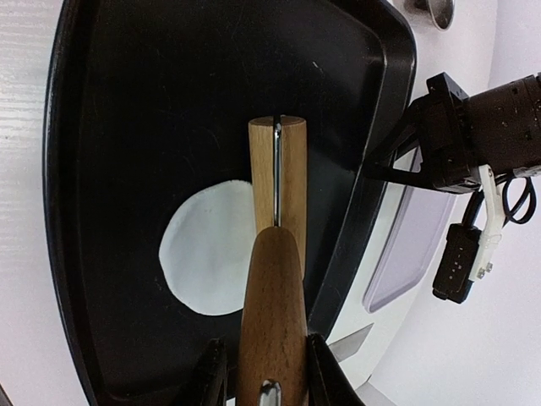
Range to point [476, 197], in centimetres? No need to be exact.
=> 17 centimetres
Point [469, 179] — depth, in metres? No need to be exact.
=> 0.14 metres
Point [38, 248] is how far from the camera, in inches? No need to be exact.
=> 5 inches
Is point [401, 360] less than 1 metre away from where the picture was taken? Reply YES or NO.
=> YES
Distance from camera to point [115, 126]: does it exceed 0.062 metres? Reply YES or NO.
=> YES
